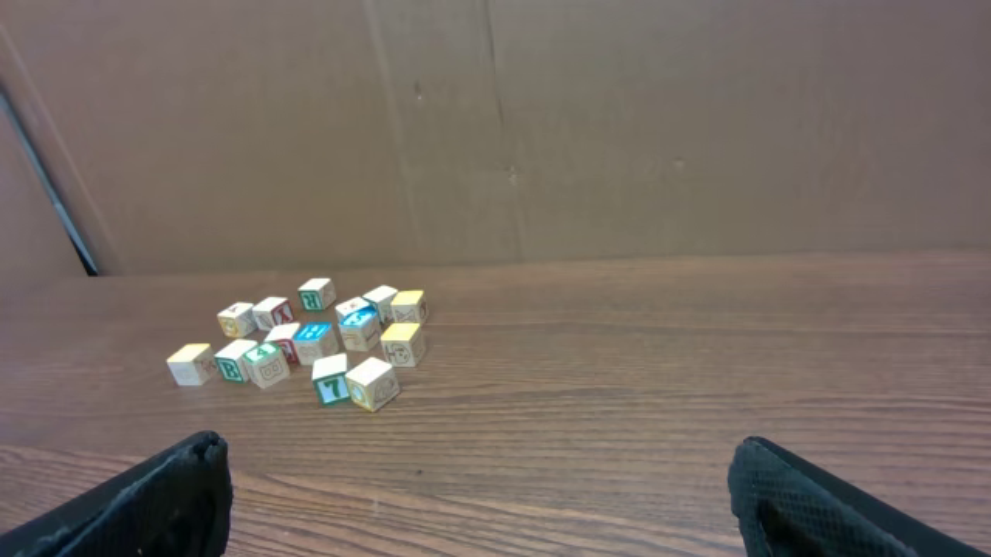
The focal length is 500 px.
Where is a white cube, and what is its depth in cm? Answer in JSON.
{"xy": [191, 362], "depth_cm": 49.1}
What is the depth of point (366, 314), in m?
0.517
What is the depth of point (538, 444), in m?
0.356
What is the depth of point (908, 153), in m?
0.487
